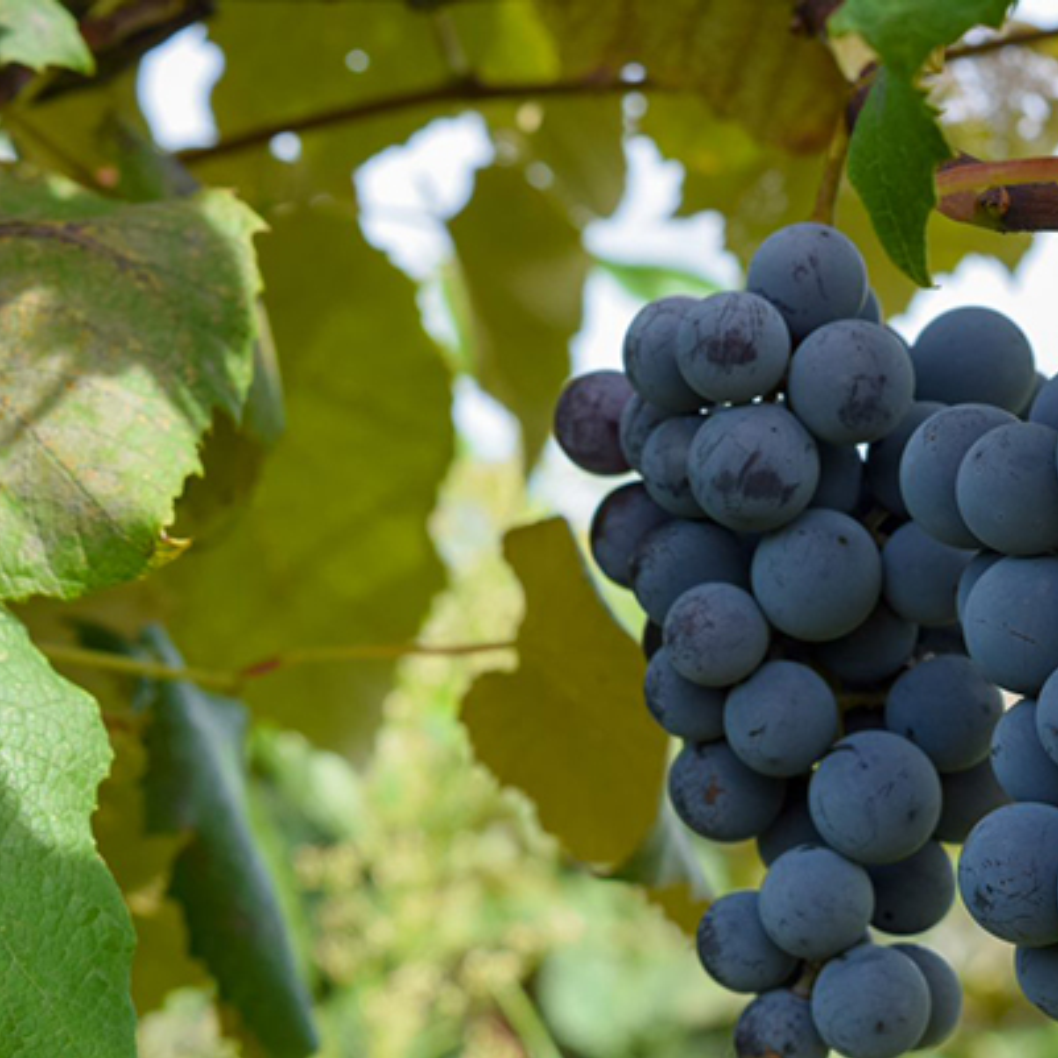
[request] What is the depth value of the surface at column 59, row 1046 (centimetres)? A rough figure will do.
[reply] 28
[request] The green grape leaf seen at column 328, row 492 vs the yellowing leaf seen at column 571, row 708: is the first one farther from the camera? (yes/no)
[reply] Yes
[request] What is the depth value of the grape stem seen at column 254, row 668 (centimetres)? A rough figure will do.
[reply] 39
[request] Ranking the surface at column 104, row 1006 and the surface at column 391, row 478 by distance from the camera, which comes out farther?
[reply] surface at column 391, row 478
[request] Tell me how far into the scene the surface at column 302, row 77 sits, measured from the camera. (Unit: centimetres) A rough figure will do.
[reply] 49
[request] Q: distance between the yellowing leaf seen at column 571, row 708 and the green grape leaf seen at column 328, row 492 (centimetres)? A rough figure will do.
[reply] 10
